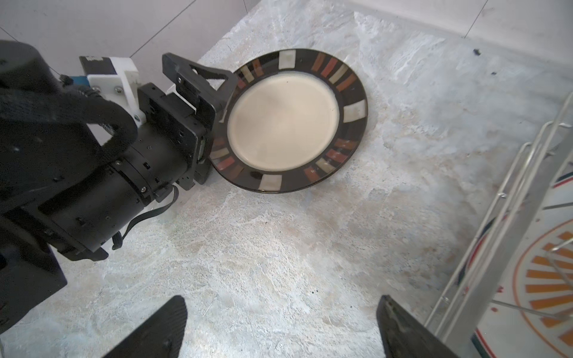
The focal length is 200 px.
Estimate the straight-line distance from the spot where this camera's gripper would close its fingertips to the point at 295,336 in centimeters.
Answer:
13.9

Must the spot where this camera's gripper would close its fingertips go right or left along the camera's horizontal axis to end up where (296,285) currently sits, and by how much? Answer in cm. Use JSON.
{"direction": "right", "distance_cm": 2.3}

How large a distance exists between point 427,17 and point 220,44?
14.07 inches

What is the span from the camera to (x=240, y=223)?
255mm

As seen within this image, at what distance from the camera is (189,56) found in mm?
434

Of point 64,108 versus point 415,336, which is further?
point 64,108

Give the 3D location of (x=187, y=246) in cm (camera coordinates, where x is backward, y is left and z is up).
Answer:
(-25.9, 11.3, -6.4)

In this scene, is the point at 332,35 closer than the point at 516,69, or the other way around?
the point at 516,69

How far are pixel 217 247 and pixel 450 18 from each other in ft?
1.52

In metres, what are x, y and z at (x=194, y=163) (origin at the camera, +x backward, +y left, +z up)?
(-0.207, 0.084, 0.029)

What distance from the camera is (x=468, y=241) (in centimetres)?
20.3

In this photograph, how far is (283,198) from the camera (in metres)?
0.25

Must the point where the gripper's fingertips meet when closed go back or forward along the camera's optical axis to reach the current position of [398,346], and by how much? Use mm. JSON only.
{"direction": "back", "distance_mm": 19}

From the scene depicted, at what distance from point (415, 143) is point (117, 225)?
12.72 inches

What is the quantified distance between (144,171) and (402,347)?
196 millimetres

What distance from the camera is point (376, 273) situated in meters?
0.21

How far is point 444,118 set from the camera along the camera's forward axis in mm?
252

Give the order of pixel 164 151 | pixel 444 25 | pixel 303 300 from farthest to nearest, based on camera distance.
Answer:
pixel 444 25
pixel 303 300
pixel 164 151

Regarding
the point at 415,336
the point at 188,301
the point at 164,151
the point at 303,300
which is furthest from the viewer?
the point at 188,301

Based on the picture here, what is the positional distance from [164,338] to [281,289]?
0.16 metres

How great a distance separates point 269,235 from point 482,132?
0.28 metres

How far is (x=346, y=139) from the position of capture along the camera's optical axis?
242 mm

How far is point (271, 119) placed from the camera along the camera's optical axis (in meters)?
0.28

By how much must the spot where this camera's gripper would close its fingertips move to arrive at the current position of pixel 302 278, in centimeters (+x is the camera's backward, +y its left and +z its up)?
(-12.5, -3.0, -3.7)

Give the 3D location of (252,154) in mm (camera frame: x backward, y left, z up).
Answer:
(-271, 32, 47)

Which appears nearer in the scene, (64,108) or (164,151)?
(64,108)

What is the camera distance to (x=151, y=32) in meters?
0.37
